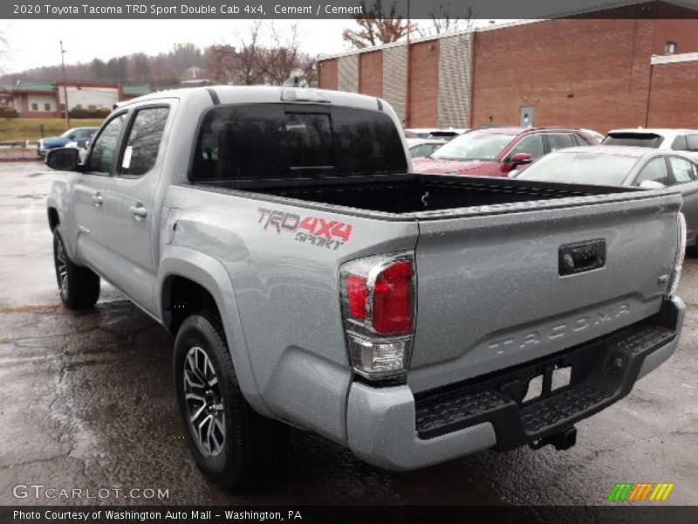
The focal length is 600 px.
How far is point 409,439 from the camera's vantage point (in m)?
2.13

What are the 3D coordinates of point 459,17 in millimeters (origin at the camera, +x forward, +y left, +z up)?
(51281, -9382, 20729)

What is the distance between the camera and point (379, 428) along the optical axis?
6.85 feet

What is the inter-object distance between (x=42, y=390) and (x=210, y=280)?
2.30 metres

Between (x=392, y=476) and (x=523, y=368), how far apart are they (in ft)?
3.62

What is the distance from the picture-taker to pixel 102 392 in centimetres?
430

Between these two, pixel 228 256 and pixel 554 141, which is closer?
pixel 228 256

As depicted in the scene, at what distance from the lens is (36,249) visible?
953 cm

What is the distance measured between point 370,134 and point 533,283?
2188mm

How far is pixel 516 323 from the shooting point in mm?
2482

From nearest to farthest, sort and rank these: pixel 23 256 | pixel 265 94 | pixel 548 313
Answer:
pixel 548 313 → pixel 265 94 → pixel 23 256

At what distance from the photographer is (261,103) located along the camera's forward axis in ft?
12.6

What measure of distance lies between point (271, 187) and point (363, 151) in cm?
79

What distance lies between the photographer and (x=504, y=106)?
33812 millimetres

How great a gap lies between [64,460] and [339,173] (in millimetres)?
2436

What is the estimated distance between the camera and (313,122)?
4.04 m

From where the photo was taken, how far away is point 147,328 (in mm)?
5668

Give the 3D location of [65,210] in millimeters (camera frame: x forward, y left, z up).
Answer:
(5457, 2561, 462)

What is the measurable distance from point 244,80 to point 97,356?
125ft

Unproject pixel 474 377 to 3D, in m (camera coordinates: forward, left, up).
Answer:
(2.45, -0.51, -0.47)

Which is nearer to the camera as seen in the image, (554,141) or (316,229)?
(316,229)

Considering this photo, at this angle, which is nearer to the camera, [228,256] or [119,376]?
[228,256]

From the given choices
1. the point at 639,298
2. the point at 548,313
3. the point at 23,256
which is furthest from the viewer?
the point at 23,256
